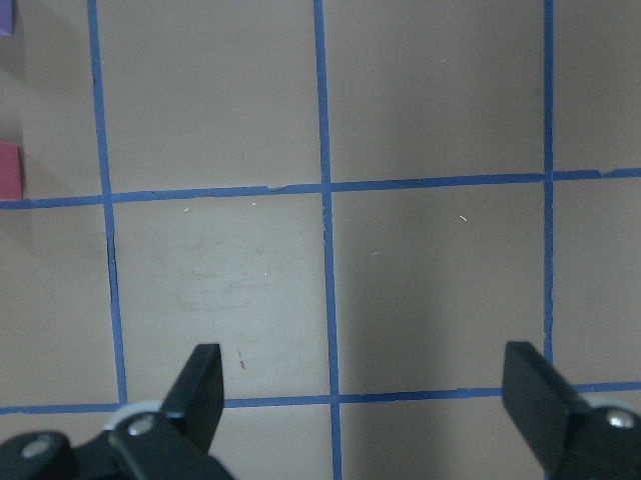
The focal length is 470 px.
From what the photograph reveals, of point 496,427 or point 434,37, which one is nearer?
point 434,37

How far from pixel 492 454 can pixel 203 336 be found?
1.157 feet

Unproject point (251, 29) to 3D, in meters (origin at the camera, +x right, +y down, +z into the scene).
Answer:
(-0.081, -0.222, 0.495)

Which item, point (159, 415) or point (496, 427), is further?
point (496, 427)

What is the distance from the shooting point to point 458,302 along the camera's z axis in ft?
1.695

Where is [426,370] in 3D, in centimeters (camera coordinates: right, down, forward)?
(10.9, 14.8, 52.3)

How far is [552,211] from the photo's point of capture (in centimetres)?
50.7

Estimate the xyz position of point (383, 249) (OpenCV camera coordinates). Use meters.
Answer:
(0.059, 0.012, 0.513)

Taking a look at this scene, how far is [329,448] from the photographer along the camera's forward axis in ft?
1.747

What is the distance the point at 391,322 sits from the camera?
51.9 cm

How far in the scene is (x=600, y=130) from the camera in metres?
0.500

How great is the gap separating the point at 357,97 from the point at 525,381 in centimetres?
41.9

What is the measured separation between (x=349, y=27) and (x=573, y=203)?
1.004ft

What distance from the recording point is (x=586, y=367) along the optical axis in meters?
0.522

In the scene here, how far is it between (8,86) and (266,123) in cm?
28.2

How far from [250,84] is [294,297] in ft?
0.772

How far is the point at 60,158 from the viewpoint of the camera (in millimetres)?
508

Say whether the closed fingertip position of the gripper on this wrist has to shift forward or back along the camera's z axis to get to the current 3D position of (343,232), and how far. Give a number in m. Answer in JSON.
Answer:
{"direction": "forward", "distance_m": 0.352}

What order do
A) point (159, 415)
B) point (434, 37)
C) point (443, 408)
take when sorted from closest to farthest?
1. point (159, 415)
2. point (434, 37)
3. point (443, 408)

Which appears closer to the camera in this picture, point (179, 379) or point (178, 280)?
point (179, 379)

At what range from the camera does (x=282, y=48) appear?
19.54 inches

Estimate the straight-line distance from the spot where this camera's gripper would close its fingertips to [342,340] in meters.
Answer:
0.370

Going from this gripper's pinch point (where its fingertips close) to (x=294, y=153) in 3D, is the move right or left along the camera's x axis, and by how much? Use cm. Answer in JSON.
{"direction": "left", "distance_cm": 4.8}

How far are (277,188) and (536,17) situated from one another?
0.327 m

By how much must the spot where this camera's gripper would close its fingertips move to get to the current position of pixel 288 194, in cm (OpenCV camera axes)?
(-5.5, -8.7, 35.0)

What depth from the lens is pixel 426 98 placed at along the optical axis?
49.9 cm

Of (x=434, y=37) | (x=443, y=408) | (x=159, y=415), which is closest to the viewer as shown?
(x=159, y=415)
